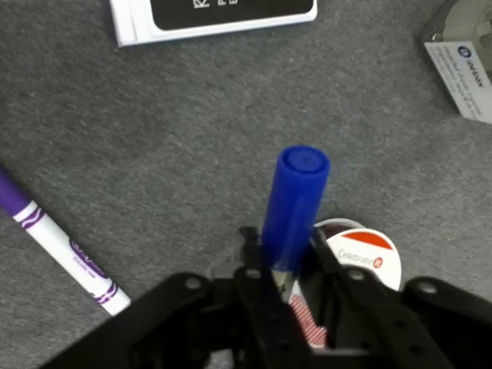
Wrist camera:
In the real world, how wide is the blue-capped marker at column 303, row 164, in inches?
0.6
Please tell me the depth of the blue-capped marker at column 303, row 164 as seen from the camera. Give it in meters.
0.135
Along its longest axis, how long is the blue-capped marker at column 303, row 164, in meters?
0.047
